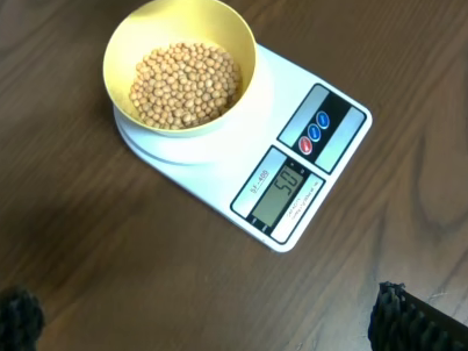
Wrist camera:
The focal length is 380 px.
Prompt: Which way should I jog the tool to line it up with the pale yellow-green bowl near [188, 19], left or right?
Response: From the hand's current position, the pale yellow-green bowl near [188, 19] is to the left.

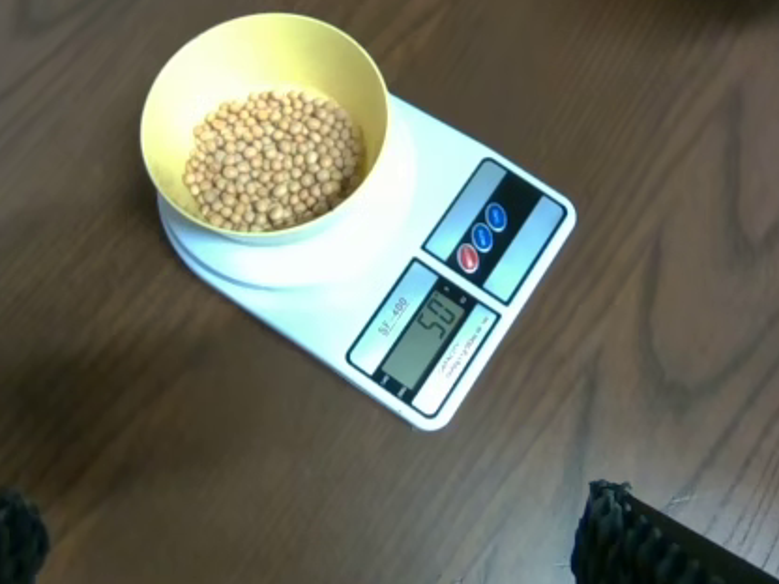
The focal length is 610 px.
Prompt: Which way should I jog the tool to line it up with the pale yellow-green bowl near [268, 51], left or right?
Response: From the hand's current position, the pale yellow-green bowl near [268, 51] is to the left.

